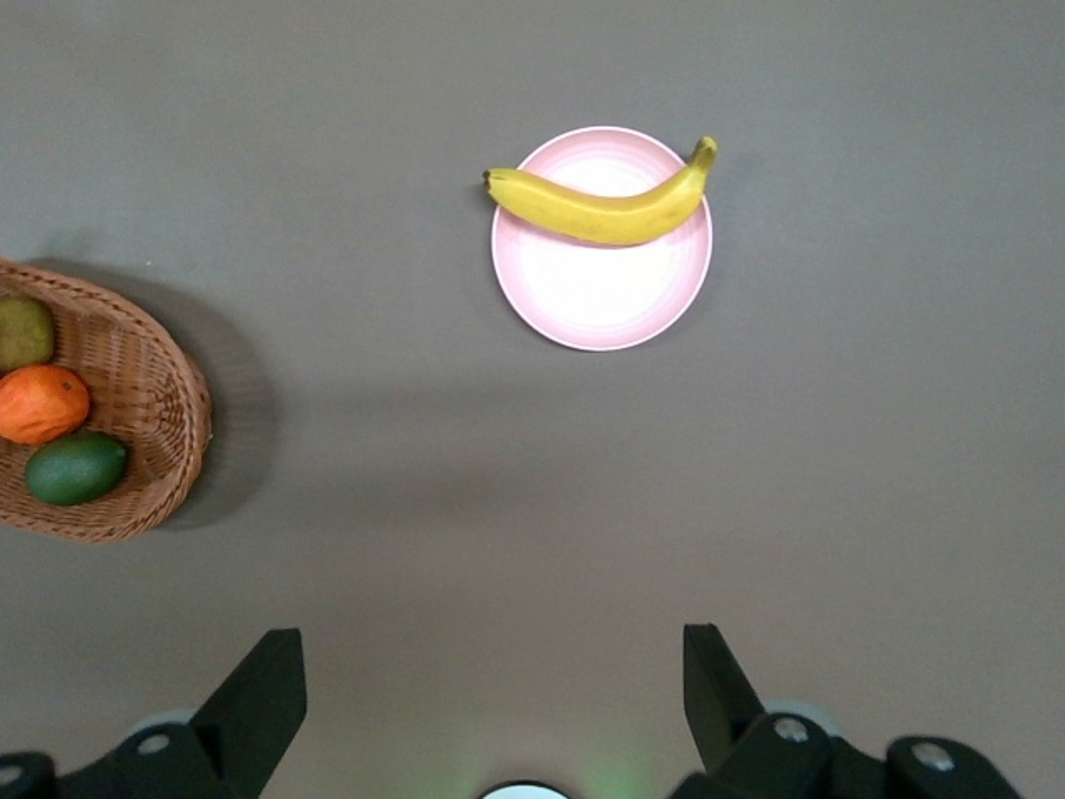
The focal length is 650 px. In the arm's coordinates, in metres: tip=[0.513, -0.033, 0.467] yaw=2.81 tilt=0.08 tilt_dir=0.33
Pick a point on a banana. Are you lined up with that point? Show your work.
Banana: at (559, 208)
Going straight down, the gripper lands at: (551, 383)
Error right in the image ≈ 0.011 m
Error up in the image ≈ 0.157 m
Image right, in the arm's axes = (cos(yaw), sin(yaw)) = (cos(2.81), sin(2.81)) = (-0.946, 0.326)
Image up, in the arm's axes = (-sin(yaw), cos(yaw)) = (-0.326, -0.946)
Move = error right * image right + error up * image up = 0.011 * (-0.946, 0.326) + 0.157 * (-0.326, -0.946) = (-0.062, -0.145) m
New position = tip + move = (0.513, -0.033) + (-0.062, -0.145) = (0.451, -0.178) m
Distance to move = sqrt((-0.062)^2 + (-0.145)^2) = 0.158 m
Lined up (within 0.02 m)? 0.158 >= 0.02, so no
